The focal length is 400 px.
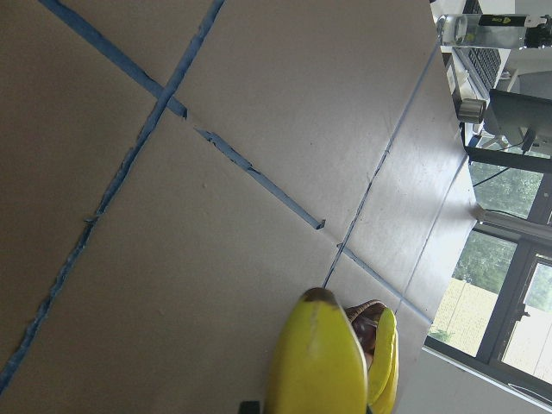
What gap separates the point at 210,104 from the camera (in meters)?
0.352

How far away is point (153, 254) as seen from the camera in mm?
349

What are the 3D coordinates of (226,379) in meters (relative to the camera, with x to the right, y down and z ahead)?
(-0.060, 0.206, 0.484)

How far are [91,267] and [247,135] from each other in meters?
0.187

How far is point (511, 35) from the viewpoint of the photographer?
830 millimetres

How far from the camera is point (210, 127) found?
35.9 centimetres

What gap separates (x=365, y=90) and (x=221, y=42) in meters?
0.267

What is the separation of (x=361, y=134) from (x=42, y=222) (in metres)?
0.431

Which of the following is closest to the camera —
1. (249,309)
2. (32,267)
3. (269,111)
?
(32,267)

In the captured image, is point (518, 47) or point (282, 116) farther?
point (518, 47)

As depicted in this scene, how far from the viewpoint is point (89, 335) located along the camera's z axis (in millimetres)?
322

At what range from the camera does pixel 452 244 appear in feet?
3.824

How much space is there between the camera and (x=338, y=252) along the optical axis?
0.621 meters

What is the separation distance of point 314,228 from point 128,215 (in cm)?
28.4

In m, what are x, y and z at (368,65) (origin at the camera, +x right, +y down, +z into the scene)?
(0.124, -0.193, 0.539)

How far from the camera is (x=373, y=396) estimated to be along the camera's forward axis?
633mm

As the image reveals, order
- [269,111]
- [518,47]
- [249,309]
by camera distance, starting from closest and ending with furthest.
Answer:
[269,111], [249,309], [518,47]

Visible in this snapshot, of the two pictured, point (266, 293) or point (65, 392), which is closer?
point (65, 392)

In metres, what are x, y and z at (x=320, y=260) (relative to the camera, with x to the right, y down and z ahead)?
(0.064, 0.075, 0.585)

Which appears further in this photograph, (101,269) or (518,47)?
(518,47)

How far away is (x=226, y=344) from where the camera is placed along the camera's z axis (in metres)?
0.465

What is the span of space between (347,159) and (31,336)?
0.422 m

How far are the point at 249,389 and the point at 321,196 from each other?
0.272 meters
